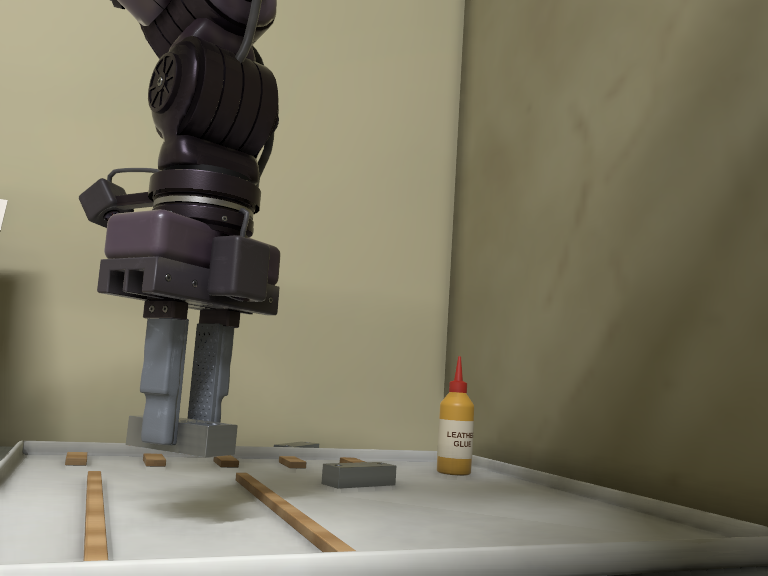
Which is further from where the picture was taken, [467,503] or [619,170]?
[619,170]

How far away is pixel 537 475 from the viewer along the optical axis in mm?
704

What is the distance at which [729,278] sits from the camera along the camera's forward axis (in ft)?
1.867

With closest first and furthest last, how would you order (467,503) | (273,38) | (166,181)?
(166,181) < (467,503) < (273,38)

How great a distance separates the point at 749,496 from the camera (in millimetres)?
529

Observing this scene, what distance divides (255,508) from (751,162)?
1.575 feet

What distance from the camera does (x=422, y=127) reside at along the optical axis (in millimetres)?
1034

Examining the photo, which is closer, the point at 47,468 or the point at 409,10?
the point at 47,468

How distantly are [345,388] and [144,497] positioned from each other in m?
0.468

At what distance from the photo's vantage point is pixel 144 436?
15.69 inches

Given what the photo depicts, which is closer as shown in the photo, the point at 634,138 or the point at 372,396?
the point at 634,138

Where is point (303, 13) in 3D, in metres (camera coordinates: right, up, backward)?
(-0.116, 0.394, -0.975)

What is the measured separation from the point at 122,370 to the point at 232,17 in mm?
532

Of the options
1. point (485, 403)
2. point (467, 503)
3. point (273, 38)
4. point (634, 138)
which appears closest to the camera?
point (467, 503)

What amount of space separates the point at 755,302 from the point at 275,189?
0.610 meters

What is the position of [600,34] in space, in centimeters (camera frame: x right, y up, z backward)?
(24.3, 28.5, -76.3)

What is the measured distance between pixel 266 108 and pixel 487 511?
34.1cm

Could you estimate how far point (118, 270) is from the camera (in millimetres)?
386

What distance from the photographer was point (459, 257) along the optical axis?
1.007 meters

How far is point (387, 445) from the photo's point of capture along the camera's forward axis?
3.149 feet

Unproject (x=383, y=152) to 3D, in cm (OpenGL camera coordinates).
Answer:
(-0.1, 20.0, -100.4)

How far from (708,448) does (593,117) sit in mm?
378

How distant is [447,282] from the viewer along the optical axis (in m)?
1.024
